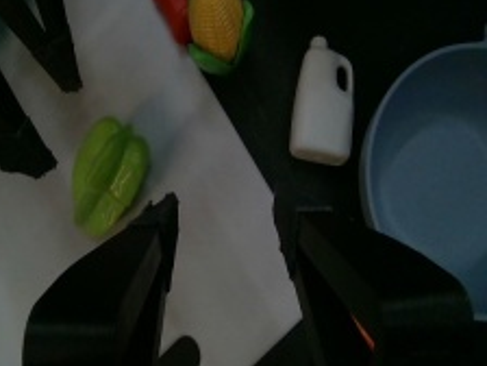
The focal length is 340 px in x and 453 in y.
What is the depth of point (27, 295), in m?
0.27
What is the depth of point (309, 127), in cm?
22.9
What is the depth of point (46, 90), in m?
0.29
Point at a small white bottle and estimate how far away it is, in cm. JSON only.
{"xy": [318, 103], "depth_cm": 23.2}
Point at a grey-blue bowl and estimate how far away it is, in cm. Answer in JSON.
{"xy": [435, 151], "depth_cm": 23.3}
